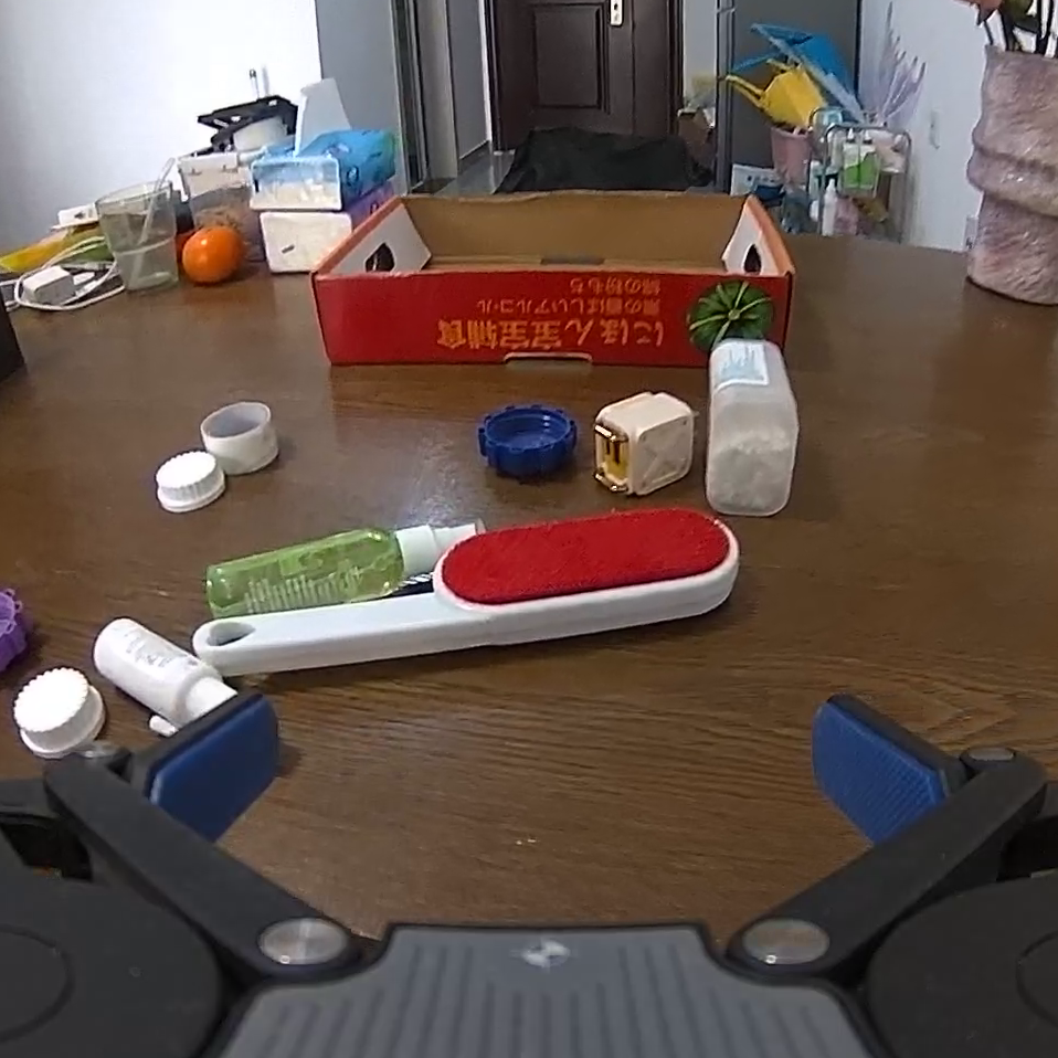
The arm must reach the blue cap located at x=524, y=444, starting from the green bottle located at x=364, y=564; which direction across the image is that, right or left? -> right
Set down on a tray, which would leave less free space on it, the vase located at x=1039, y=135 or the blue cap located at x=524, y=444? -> the vase
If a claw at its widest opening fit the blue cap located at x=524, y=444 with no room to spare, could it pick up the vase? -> no
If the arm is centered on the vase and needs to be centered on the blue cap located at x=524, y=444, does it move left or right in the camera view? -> left
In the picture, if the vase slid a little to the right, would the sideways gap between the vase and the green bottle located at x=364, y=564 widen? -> yes
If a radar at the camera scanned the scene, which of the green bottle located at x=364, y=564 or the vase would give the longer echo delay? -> the vase
